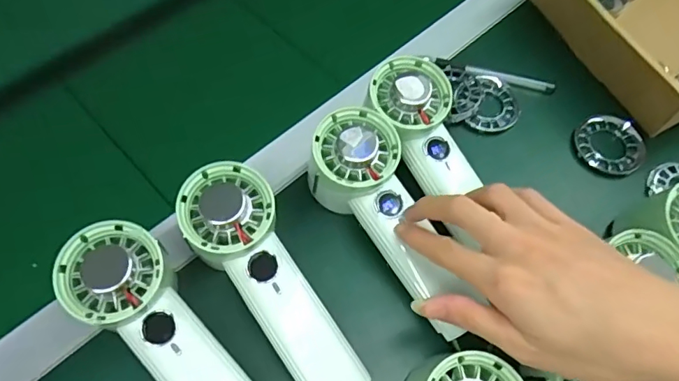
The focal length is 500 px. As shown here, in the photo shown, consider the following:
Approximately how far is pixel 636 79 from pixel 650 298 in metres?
0.238

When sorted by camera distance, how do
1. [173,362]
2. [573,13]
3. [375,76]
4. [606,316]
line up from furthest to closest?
[573,13] > [375,76] > [173,362] > [606,316]

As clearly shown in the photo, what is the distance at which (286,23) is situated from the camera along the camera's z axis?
52.1 cm

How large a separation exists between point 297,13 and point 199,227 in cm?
28.6

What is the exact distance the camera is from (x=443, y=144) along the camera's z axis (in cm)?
38.6

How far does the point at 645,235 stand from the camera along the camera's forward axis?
33.5 centimetres

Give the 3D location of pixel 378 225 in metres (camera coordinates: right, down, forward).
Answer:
(0.028, 0.025, 0.359)

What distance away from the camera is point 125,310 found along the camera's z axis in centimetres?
30.9

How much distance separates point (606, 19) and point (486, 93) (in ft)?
0.361

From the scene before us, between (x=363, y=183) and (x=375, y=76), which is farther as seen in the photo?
(x=375, y=76)

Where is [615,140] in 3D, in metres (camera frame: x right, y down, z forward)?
(0.242, -0.044, 0.441)

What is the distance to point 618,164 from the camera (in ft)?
1.413

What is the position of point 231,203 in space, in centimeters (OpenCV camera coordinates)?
(-7.1, 0.8, 33.0)

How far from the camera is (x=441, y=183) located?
0.381 metres

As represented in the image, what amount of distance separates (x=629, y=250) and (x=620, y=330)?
106 millimetres

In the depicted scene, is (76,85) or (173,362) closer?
(173,362)

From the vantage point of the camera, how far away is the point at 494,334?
11.32 inches

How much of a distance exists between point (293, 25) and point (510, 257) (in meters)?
0.344

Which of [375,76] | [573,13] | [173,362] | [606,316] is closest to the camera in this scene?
[606,316]

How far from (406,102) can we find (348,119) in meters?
0.045

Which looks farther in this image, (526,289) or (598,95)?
(598,95)

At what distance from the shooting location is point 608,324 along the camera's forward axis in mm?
254

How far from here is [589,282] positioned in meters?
0.264
